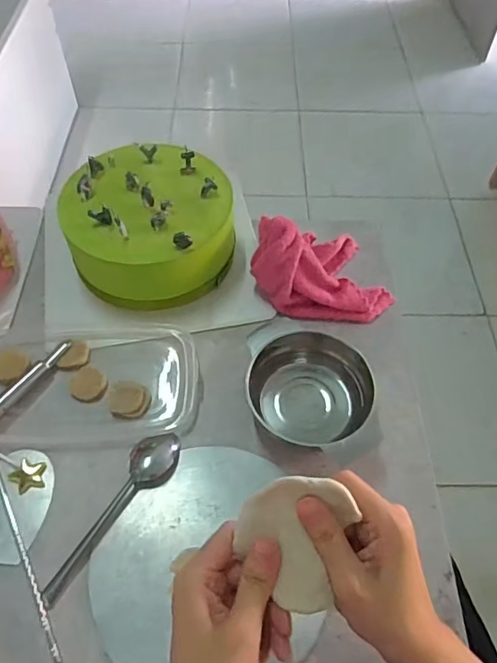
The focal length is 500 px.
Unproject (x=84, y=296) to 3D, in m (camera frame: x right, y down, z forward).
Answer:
(-0.197, -0.042, 0.605)

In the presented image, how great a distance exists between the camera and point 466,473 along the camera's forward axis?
1.163 metres

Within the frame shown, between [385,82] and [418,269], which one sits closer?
[418,269]

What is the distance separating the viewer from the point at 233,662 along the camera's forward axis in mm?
258

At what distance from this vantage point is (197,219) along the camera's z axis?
562 millimetres

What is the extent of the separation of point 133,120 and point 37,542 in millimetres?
1492

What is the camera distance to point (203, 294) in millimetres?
609

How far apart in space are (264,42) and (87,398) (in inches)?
72.35

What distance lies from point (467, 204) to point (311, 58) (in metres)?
1.027

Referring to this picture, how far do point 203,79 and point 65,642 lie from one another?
70.08 inches

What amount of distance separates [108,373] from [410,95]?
71.42 inches

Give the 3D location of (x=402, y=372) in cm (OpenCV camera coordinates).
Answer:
(17.0, 4.5, 55.4)

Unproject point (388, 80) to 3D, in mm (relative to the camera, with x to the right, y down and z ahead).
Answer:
(537, -962, 1942)

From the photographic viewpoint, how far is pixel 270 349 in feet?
1.671

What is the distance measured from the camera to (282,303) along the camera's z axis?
0.588 m

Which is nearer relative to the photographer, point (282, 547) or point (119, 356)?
point (282, 547)

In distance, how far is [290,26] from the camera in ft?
6.582

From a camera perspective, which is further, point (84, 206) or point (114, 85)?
point (114, 85)

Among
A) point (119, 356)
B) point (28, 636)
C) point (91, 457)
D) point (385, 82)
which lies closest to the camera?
point (28, 636)

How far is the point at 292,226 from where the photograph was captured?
0.573m

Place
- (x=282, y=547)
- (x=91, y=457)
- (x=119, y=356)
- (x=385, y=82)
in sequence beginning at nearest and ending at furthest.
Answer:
(x=282, y=547) < (x=91, y=457) < (x=119, y=356) < (x=385, y=82)

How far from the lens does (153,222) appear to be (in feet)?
1.806

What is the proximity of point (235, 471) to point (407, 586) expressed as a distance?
0.808 ft
